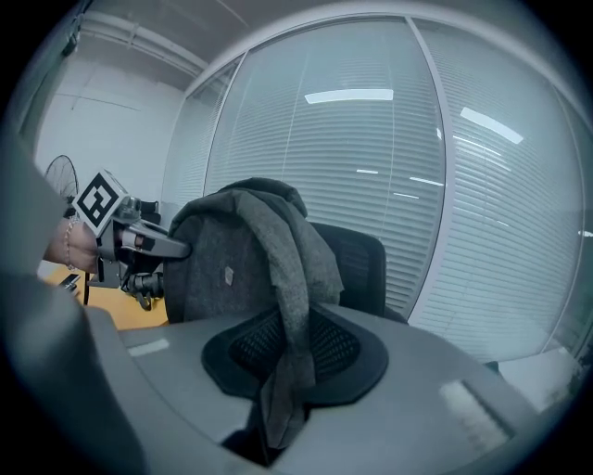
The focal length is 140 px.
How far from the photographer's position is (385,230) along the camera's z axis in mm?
363

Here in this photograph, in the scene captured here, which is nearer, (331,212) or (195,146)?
(331,212)

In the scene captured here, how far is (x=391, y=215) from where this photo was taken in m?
0.354

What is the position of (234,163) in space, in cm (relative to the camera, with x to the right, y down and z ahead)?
(-30.9, -35.5, 61.4)

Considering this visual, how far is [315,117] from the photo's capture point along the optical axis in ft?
1.392

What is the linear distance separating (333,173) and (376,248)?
0.290m

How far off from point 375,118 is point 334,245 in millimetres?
432

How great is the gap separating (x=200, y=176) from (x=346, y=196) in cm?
86.8

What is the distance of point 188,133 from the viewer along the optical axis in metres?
0.865

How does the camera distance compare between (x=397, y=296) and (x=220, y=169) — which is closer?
(x=397, y=296)

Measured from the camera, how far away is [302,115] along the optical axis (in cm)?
44.5

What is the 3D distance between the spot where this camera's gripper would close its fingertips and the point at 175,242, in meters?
0.191

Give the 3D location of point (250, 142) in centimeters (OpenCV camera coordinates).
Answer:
(-21.8, -43.3, 56.3)

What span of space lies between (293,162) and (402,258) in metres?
0.478

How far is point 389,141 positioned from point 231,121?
799 mm

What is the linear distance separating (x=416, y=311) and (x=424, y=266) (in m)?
0.138

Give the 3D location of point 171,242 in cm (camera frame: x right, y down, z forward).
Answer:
(-18.6, 1.0, 16.6)

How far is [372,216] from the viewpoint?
379 millimetres

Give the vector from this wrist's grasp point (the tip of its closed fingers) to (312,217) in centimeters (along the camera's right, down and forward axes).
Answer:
(5.8, -11.3, 35.5)

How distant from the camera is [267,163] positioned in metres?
0.529

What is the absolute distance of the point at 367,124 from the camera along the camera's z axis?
35.2 cm

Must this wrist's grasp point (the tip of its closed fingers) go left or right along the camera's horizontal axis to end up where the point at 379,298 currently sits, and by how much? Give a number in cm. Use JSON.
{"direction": "right", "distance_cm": 14.7}

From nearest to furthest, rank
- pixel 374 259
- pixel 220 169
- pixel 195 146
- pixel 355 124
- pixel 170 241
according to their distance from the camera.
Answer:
pixel 170 241 < pixel 374 259 < pixel 355 124 < pixel 220 169 < pixel 195 146

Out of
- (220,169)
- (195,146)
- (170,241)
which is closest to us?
(170,241)

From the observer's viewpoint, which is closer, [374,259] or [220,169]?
[374,259]

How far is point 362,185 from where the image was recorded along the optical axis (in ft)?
1.257

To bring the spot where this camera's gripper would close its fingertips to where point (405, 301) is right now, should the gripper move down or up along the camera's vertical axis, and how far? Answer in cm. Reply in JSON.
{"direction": "down", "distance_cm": 14.6}
